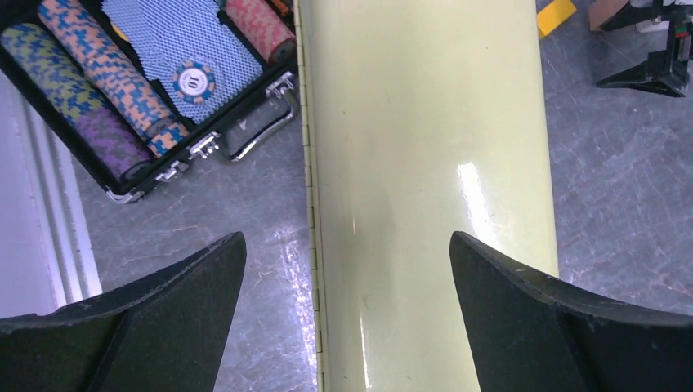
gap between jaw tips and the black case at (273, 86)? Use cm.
Estimated at 25.2 cm.
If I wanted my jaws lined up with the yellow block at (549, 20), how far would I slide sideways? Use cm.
22.9 cm right to line up with the yellow block at (549, 20).
